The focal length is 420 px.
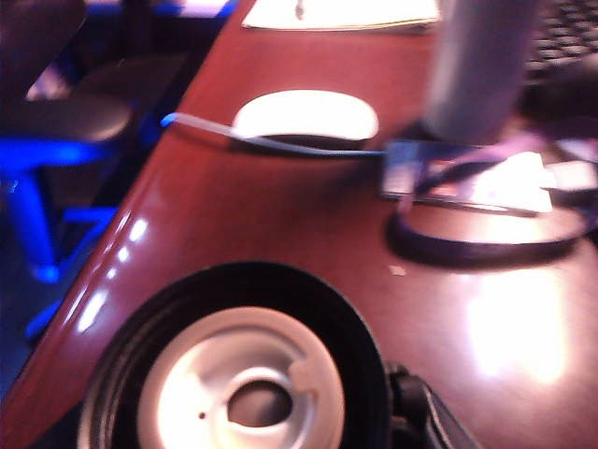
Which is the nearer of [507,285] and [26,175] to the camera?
[507,285]

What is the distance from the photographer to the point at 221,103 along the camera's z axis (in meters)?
0.387

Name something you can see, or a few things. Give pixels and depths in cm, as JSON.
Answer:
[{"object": "cap", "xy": [239, 369], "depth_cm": 9.0}]

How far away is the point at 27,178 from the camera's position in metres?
0.517

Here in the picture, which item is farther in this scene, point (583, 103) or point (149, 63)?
point (149, 63)

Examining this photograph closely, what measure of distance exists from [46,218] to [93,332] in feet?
1.396

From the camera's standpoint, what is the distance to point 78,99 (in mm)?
501

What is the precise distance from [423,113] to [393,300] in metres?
0.185

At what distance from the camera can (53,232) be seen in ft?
1.982

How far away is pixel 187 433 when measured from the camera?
3.22 inches

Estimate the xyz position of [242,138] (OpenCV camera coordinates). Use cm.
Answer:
(-4.9, -6.7, 33.6)

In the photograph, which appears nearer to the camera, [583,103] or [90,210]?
[583,103]

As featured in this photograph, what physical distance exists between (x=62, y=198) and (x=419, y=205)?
0.613m

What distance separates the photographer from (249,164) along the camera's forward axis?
1.063 ft

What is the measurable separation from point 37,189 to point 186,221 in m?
0.364

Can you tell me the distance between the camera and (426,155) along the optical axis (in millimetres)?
315

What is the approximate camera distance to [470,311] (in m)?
0.229

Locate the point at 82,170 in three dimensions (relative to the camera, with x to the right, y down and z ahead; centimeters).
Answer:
(-38.2, -9.0, 73.6)
